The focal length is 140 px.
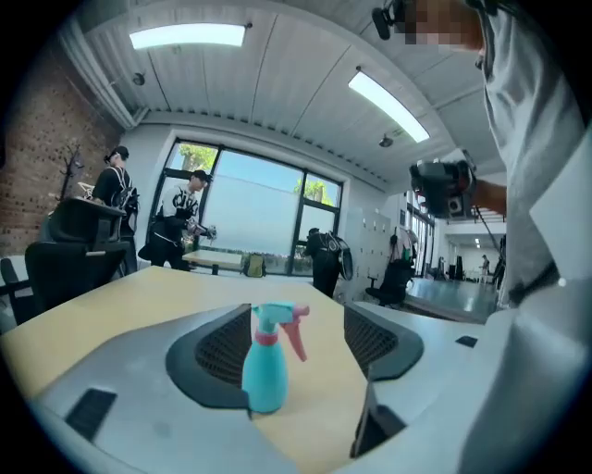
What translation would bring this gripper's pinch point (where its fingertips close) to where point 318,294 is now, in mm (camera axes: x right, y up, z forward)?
(96, -267, 616)

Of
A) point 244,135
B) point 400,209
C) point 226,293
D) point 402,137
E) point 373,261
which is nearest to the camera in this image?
point 226,293

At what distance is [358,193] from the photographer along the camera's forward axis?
2.933 m

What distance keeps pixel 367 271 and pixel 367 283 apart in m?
0.242

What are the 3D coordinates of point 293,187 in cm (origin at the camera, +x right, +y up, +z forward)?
(-11.7, 97.0, 268.8)

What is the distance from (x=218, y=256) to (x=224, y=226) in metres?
0.940

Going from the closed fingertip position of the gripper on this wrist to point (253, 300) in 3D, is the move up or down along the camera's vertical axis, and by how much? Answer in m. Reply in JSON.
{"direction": "down", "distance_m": 0.216}

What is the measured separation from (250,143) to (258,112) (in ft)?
1.748

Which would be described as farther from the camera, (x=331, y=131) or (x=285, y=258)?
(x=285, y=258)

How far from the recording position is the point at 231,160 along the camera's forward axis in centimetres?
223.9

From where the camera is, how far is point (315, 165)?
254.5cm

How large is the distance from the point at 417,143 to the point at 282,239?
9.400 feet

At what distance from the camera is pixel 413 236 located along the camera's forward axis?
3.209 metres

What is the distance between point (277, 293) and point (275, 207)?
6.843ft

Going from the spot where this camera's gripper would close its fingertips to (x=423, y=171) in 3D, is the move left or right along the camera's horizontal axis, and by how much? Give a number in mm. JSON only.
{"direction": "right", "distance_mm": 189}

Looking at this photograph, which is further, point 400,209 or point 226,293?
point 400,209

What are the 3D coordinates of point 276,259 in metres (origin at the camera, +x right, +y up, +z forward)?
(-0.439, -0.440, 2.570)

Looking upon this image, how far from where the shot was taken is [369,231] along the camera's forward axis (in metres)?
2.413

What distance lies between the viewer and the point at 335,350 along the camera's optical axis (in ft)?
1.001

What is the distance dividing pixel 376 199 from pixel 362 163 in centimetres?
101.6

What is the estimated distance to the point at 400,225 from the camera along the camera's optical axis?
11.722ft

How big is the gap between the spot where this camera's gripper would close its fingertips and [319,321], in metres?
0.431

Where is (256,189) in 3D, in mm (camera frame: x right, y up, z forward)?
(-786, 862, 2432)

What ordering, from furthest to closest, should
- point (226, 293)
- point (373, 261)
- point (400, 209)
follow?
point (400, 209), point (373, 261), point (226, 293)

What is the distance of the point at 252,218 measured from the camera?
2.407 m

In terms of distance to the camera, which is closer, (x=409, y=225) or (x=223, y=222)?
(x=223, y=222)

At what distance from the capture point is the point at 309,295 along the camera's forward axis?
69.5cm
